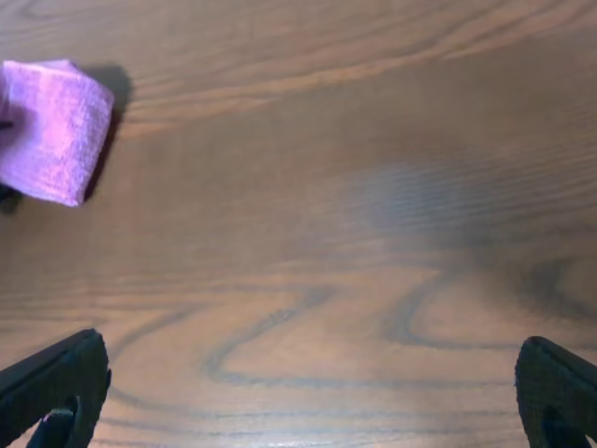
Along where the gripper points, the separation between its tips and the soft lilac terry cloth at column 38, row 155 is 31 cm.
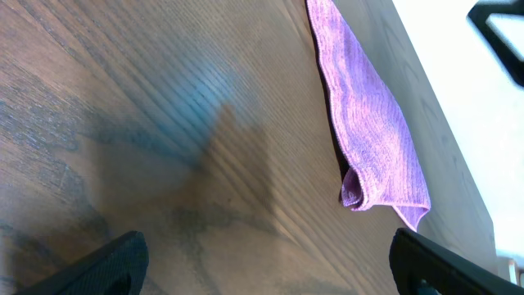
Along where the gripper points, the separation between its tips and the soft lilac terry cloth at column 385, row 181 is 20 cm.
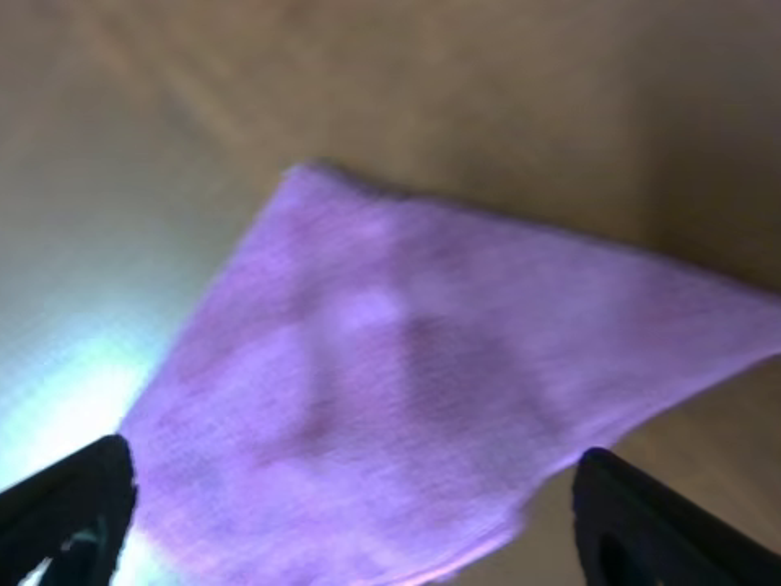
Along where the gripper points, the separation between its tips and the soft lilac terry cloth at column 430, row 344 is 13 cm.
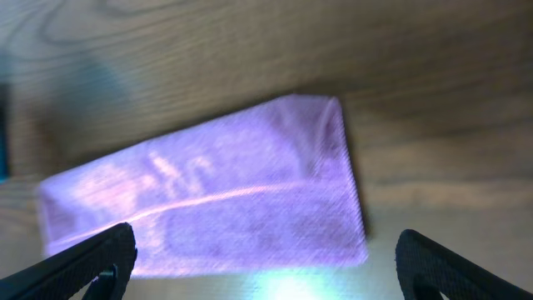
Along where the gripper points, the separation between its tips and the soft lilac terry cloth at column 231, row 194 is 11 cm.
